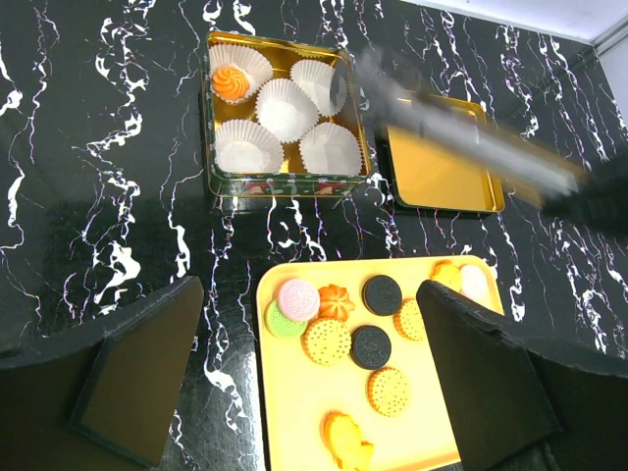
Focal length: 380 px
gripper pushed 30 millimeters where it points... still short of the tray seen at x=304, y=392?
yes
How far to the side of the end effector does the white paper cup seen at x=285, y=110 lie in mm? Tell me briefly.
Best guess: 35 millimeters to the left.
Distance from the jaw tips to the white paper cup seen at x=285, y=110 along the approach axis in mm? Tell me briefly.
314 millimeters or so.
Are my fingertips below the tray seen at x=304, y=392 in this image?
No.
